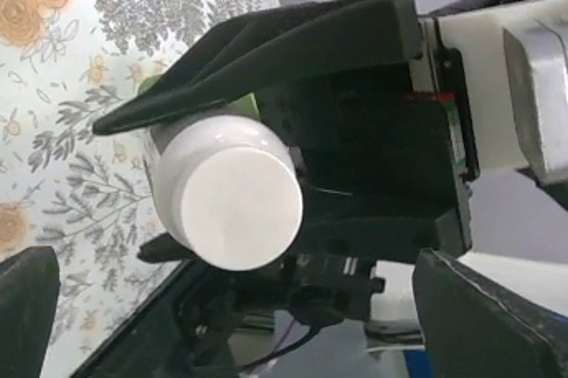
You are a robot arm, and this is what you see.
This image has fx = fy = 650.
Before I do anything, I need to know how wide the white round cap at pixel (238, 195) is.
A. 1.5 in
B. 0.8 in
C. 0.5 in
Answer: A
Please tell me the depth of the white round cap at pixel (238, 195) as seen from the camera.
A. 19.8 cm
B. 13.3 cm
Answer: A
